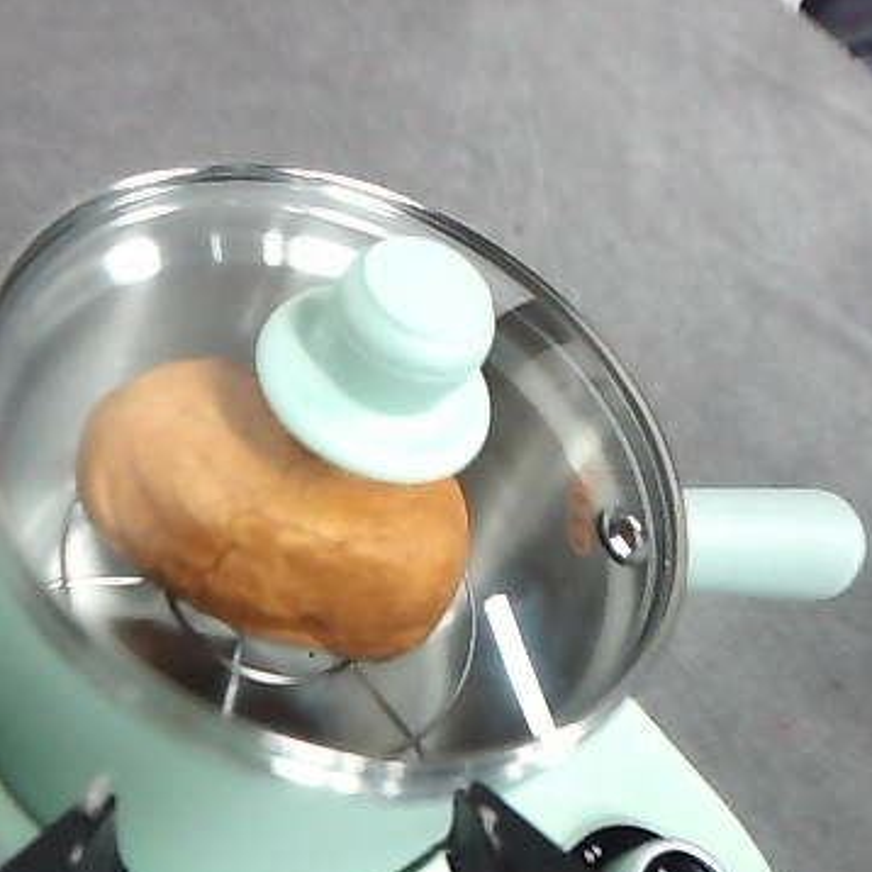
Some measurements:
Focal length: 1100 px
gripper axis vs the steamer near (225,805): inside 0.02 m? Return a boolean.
false
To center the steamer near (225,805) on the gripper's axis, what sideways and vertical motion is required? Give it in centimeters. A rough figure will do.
1 cm left and 4 cm down.
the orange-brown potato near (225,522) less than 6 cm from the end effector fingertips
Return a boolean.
false
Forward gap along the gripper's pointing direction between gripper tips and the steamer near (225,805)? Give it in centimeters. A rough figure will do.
7 cm forward.
